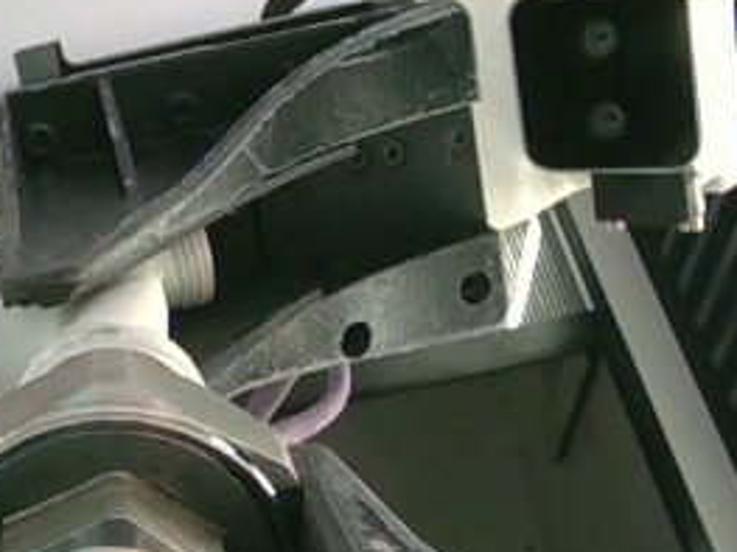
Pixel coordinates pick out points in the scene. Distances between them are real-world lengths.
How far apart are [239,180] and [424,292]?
2.49 inches

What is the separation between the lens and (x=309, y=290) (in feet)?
0.820

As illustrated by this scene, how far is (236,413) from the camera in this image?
0.131 meters

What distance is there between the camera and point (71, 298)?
0.181 m

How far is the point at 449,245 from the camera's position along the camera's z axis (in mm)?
270

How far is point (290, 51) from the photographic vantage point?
0.256 meters

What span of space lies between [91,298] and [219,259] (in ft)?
0.219

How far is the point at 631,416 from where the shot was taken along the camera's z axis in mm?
4508

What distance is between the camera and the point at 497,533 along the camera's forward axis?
4.463 meters

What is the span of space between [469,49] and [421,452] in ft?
14.437

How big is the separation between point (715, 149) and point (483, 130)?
49 mm

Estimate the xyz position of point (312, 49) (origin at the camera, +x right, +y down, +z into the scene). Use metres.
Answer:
(-0.013, -0.047, 0.257)

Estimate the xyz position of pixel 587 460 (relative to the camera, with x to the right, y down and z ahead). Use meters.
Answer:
(0.748, 0.660, 4.513)

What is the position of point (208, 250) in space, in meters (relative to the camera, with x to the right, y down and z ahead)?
(-0.035, -0.005, 0.259)

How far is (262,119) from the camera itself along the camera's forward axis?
0.728ft

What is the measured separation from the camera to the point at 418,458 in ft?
15.067

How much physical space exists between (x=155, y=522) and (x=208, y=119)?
0.153 metres

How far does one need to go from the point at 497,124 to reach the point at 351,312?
0.065m
